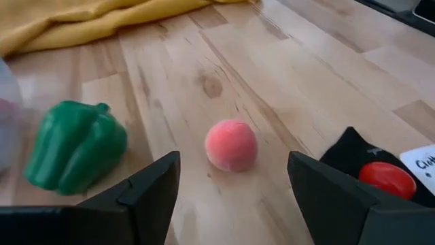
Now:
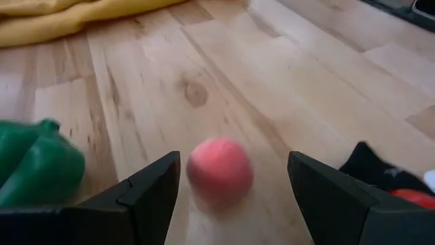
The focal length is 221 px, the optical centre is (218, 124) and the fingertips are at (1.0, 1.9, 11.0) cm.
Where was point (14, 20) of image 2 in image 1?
[62, 25]
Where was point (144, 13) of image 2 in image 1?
[166, 18]
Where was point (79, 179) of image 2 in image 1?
[124, 149]
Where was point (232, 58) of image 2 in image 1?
[243, 57]
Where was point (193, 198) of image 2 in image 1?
[210, 168]
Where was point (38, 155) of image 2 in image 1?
[99, 127]
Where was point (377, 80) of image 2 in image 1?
[372, 78]
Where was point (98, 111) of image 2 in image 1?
[133, 100]
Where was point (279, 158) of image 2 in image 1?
[280, 140]
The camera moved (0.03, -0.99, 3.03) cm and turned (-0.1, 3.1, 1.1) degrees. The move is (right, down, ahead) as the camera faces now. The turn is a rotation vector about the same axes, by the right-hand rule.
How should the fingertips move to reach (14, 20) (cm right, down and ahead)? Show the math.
Match in image 1: (62, 25)
Lens distortion: small
With the camera's turn undone = (62, 25) rotated by (0.1, -3.1, -1.1) degrees = (41, 24)
Disparity in x = 41 - 14 = 27 px
Pixels from centre = 41 - 218 = -177 px
Depth = (focal length * move right - pixels from centre * move ahead) / disparity = (221 * 0.03 - (-177) * 3.03) / 27 = (6.63 - (-536.31)) / 27 = 542.94 / 27 = 20.1 cm
Right of the camera: about -18.8 cm
Down from the camera: about -9.6 cm
Offset = (right, down, depth) - fingertips = (-18.8, -9.6, 20.1) - (1.0, 1.9, 11.0) = (-19.8, -11.5, 9.1) cm
Between the fingers? no
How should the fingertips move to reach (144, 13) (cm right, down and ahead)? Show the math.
Match in image 1: (166, 18)
Lens distortion: small
With the camera's turn undone = (166, 18) rotated by (0.1, -3.1, -1.1) degrees = (151, 17)
Disparity in x = 151 - 144 = 7 px, too small to triangulate
Estimated depth: about 24.9 cm
Right of the camera: about -8.5 cm
Down from the camera: about -12.7 cm
Offset = (right, down, depth) - fingertips = (-8.5, -12.7, 24.9) - (1.0, 1.9, 11.0) = (-9.5, -14.6, 13.9) cm
Between the fingers? no
